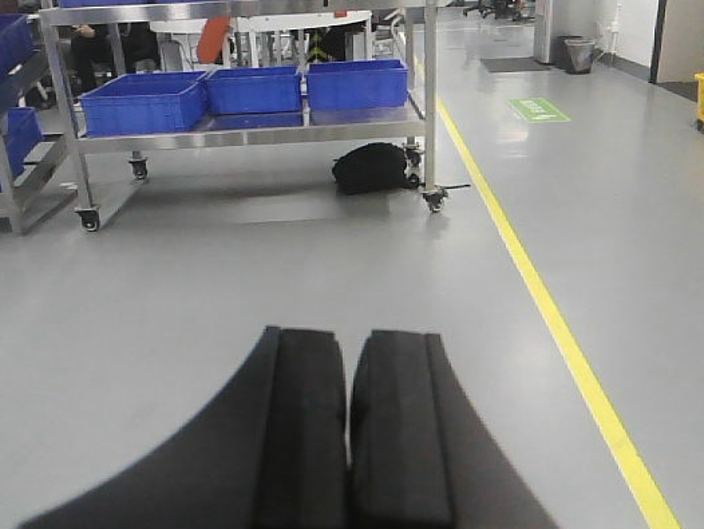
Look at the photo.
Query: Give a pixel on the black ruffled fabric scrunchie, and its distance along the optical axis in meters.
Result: There isn't a black ruffled fabric scrunchie in this view.
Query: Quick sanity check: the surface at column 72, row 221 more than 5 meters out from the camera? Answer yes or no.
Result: No.
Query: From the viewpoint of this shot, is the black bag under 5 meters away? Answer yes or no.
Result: Yes.
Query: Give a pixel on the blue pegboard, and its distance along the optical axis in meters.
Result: I don't see the blue pegboard anywhere in the frame.
